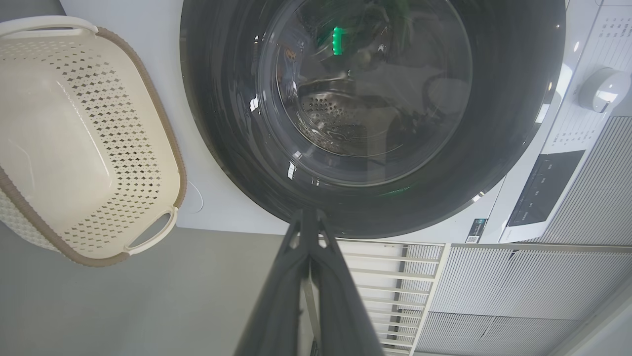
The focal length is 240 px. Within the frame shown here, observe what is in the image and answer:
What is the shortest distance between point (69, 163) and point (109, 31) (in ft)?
0.736

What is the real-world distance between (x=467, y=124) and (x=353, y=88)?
0.537 ft

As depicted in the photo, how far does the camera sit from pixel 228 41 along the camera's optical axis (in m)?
0.304

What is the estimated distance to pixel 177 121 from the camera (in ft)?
1.356

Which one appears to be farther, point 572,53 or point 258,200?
point 258,200

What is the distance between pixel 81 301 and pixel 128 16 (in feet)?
1.486

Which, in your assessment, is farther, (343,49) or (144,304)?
(144,304)

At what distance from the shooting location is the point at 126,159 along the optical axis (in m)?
0.437

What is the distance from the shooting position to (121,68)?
1.149 feet

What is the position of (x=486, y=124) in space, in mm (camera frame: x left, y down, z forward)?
(-221, -60, 308)

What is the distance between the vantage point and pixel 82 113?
1.282ft

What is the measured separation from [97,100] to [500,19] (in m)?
0.581

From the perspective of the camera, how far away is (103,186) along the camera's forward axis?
434 millimetres

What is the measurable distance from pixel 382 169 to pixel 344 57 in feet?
0.600

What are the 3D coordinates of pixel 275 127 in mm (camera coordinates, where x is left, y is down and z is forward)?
(67, -73, 406)

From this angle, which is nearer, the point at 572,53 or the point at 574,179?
the point at 572,53

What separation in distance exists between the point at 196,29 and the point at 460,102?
0.352 m

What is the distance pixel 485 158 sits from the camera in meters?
0.319

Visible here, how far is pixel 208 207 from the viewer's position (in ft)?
1.695

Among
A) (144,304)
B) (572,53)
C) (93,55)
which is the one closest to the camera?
(572,53)

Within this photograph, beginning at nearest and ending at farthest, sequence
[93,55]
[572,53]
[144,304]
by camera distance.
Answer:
[572,53]
[93,55]
[144,304]

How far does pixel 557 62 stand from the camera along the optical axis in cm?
24.5

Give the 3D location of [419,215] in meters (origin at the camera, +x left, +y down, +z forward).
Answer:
(-0.163, 0.070, 0.378)
